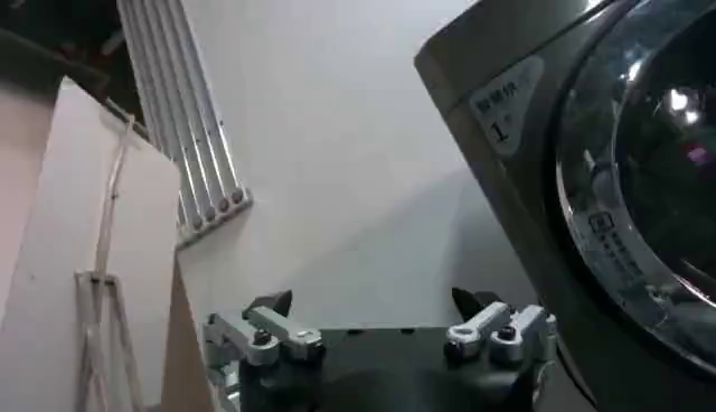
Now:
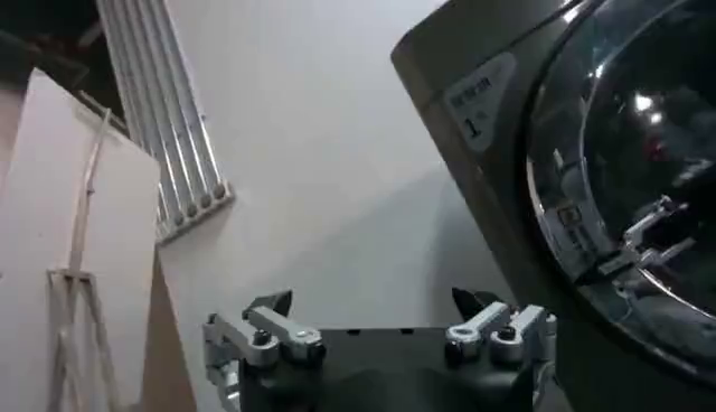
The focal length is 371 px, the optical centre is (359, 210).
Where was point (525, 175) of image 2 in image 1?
[554, 178]
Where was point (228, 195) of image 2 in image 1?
[246, 199]
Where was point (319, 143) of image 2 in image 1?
[336, 148]
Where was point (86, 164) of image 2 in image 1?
[111, 168]
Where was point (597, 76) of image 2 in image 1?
[631, 78]
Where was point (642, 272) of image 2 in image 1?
[678, 279]
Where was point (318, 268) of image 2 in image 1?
[335, 271]
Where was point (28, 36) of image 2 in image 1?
[55, 46]
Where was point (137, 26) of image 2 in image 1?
[157, 34]
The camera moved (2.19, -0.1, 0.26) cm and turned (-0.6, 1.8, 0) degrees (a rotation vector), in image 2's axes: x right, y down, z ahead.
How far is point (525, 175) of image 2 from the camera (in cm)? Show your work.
In image 1: (554, 178)
Lens distortion: small
Without the rotation = (554, 178) rotated by (0.6, -1.8, 0) degrees = (540, 175)
Shift in x = 540 − 525 = 15 px
Pixels from centre = 540 − 359 = 181 px
Depth = (focal length × move right − pixels from centre × move ahead) / shift = (371 × 2.19 − 181 × 0.26) / 15 = (812.49 − 47.06) / 15 = 765.43 / 15 = 51.0 cm
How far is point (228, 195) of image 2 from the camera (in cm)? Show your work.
In image 1: (246, 199)
Lens distortion: small
Without the rotation = (246, 199) rotated by (0.6, -1.8, 0) degrees = (233, 195)
Shift in x = 233 − 228 = 5 px, too small to triangulate
Depth ≈ 171.5 cm
